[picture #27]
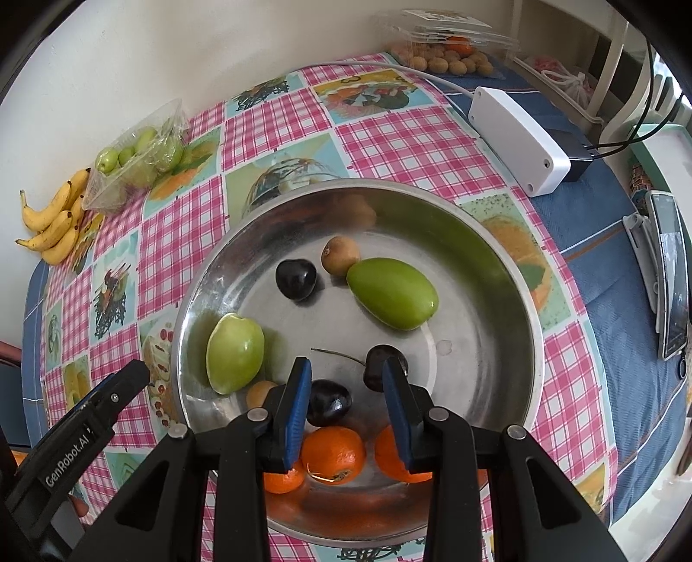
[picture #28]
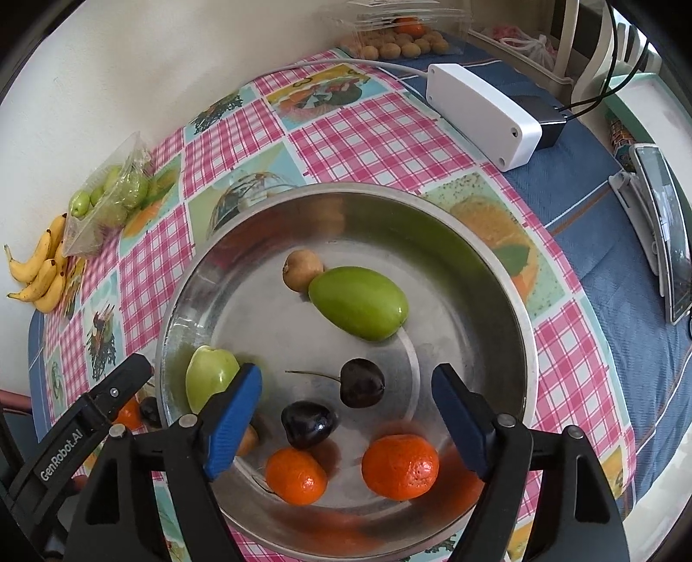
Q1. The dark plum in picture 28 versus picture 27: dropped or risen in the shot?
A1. dropped

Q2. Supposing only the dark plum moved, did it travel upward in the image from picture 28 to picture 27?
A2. yes

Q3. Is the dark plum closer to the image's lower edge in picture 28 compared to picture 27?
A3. yes

